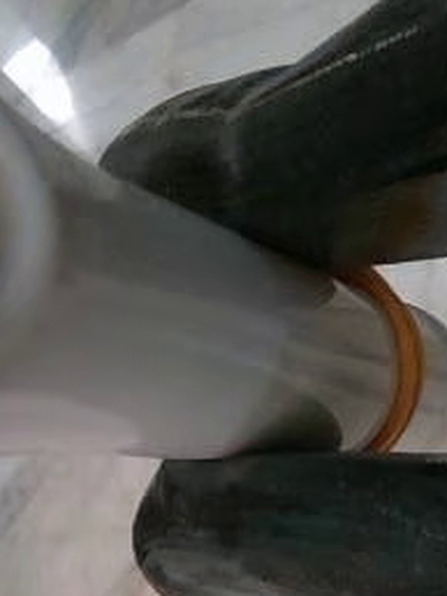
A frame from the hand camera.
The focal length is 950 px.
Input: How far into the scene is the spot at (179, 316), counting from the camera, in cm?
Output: 7.1
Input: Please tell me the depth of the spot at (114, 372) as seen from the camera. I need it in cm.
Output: 6.7
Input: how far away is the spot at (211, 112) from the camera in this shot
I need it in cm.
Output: 8.6
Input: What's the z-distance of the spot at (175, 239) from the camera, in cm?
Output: 7.3
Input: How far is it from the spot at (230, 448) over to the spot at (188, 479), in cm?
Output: 0.5
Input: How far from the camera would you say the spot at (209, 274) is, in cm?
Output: 7.4
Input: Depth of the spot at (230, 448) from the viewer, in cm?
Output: 8.3
